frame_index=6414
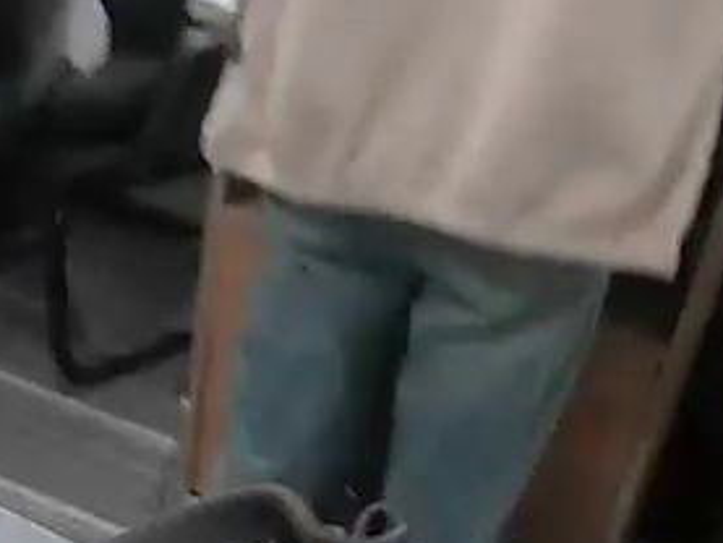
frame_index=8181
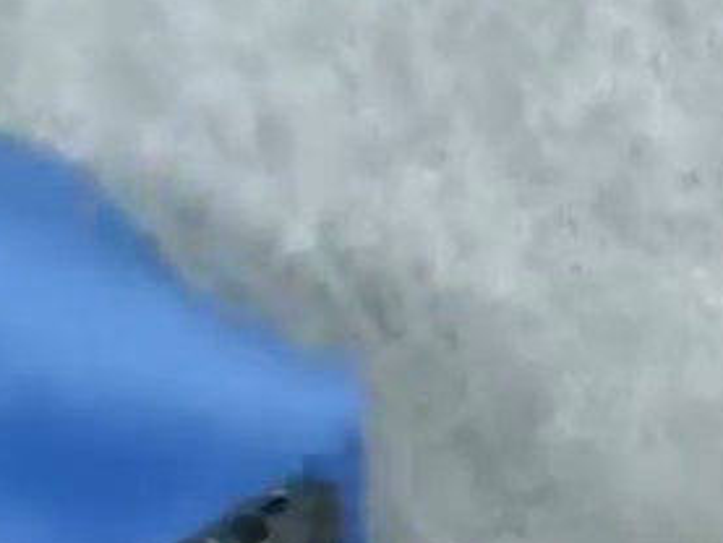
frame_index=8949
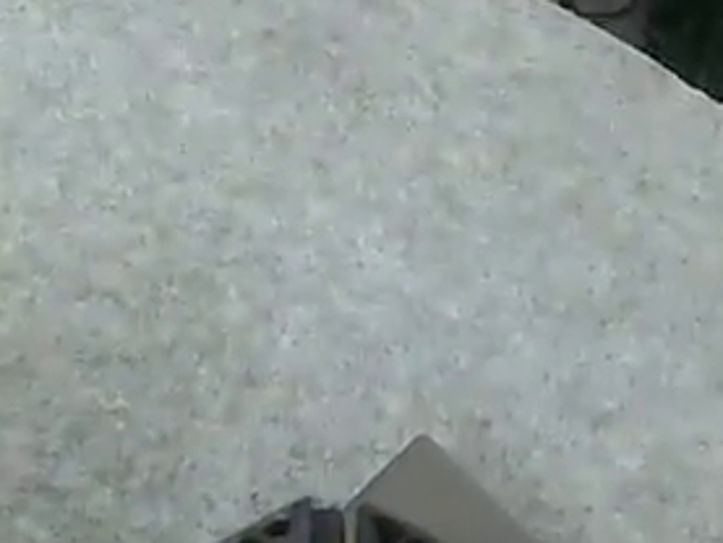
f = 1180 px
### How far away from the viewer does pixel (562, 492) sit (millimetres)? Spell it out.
Three hundred seventy-three millimetres

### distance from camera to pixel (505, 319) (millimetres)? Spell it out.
Three hundred ninety millimetres

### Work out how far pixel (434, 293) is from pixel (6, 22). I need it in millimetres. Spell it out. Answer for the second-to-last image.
Sixty-three millimetres

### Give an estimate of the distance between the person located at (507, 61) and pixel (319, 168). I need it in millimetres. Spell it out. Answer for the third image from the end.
One hundred seventy-one millimetres

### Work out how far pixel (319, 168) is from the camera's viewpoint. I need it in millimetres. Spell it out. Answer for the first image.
Nine hundred sixteen millimetres

